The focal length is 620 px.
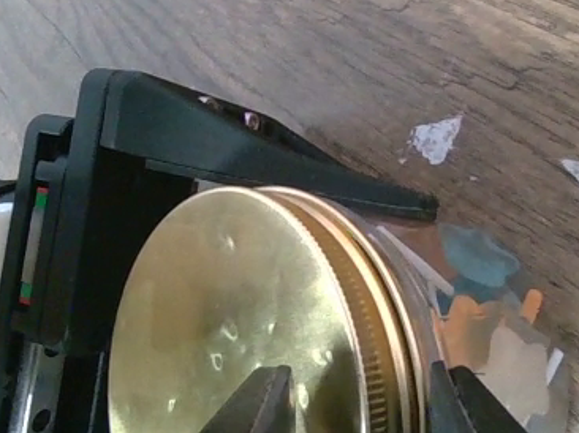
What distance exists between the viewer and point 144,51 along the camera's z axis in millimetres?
285

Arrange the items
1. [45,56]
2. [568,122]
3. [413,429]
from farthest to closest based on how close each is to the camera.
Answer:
[45,56]
[568,122]
[413,429]

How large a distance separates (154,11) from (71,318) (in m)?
0.172

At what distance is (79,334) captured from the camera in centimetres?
15.8

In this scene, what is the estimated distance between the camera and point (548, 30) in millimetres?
142

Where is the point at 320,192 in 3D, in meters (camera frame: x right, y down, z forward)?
(0.007, -0.006, 0.140)

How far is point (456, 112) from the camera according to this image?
0.529 ft

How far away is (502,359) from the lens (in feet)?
0.428

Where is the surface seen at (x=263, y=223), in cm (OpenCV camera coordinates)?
(-0.4, 0.1, 11.3)

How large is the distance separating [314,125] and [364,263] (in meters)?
0.106

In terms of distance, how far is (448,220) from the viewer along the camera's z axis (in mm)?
162

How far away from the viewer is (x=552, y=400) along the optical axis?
13.5 centimetres

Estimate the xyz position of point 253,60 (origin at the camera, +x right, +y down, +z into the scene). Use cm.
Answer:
(-1.3, -5.7, 22.6)

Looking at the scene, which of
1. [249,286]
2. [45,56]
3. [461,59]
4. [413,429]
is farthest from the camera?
[45,56]

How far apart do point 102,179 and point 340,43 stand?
8.6cm

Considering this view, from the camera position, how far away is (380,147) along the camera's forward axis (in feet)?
0.592

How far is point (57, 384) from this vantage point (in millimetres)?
173

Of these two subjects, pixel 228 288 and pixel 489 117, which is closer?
pixel 228 288

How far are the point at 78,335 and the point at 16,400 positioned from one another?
0.095ft

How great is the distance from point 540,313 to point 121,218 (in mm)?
106

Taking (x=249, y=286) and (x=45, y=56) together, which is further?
(x=45, y=56)

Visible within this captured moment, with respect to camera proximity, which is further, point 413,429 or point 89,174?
point 89,174
